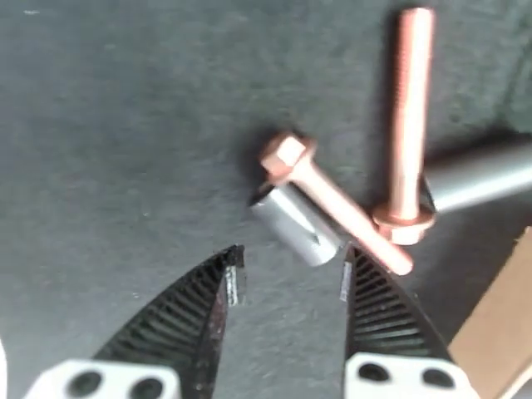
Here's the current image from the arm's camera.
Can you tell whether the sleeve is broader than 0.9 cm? Yes
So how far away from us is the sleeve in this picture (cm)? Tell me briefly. Its depth is about 15.6 cm.
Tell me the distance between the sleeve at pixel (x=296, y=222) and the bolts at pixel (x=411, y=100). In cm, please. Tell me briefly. The distance is about 6.3 cm.
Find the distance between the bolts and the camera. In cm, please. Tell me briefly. About 13.5 cm from the camera.
